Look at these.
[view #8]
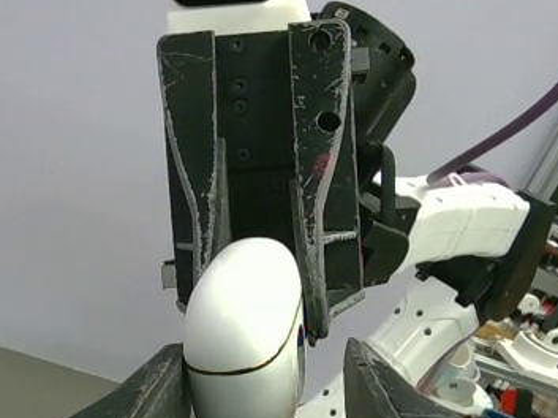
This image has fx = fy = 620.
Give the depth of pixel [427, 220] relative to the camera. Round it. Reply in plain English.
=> Looks like 42 cm.
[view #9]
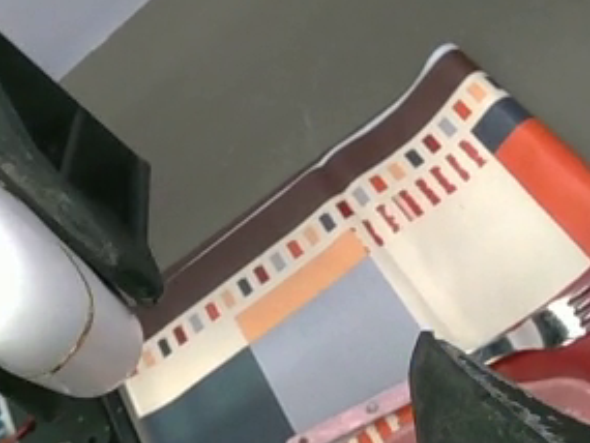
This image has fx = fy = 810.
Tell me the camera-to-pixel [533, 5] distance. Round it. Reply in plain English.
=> The depth is 55 cm.
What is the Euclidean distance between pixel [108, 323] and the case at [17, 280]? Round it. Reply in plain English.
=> ~2 cm
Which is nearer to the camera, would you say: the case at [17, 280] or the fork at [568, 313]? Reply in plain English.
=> The case.
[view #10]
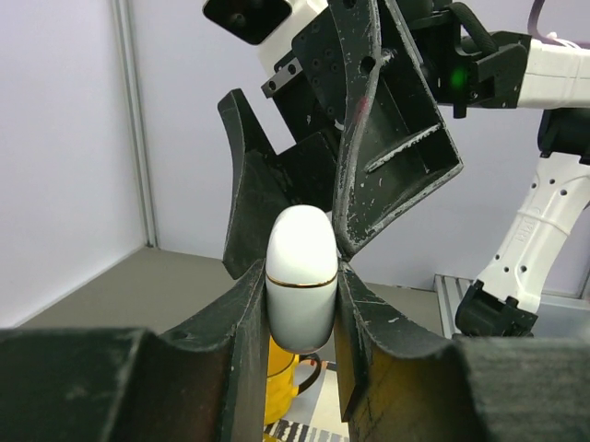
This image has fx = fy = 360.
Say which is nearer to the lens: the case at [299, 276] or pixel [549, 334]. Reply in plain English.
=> That's the case at [299, 276].
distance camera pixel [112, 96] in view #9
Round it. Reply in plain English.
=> Roughly 69 cm.
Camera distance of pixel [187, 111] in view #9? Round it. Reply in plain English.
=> That's 65 cm.
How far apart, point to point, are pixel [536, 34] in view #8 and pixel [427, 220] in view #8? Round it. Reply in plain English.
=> My estimate is 47 cm.
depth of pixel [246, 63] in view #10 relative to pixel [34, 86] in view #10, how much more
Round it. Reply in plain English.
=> 13 cm behind.
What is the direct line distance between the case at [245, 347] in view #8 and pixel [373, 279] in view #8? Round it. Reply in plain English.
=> roughly 26 cm
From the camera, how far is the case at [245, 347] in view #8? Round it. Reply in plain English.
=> 13 cm from the camera.
